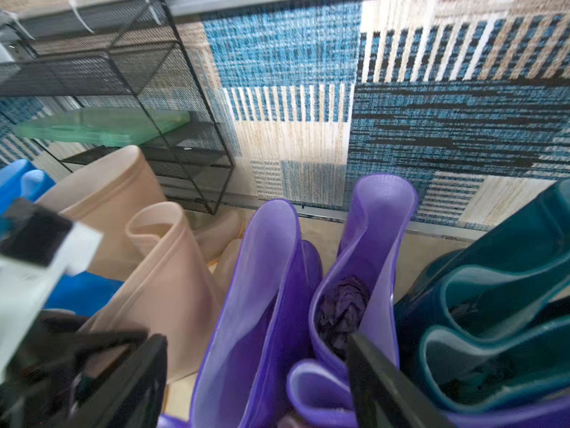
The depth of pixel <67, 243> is 14 centimetres.
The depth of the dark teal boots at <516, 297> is 18 centimetres.
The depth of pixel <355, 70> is 35 centimetres.
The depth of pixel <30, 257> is 13 centimetres.
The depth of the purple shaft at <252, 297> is 21 centimetres.
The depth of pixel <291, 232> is 21 centimetres.
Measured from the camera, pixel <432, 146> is 41 centimetres away.
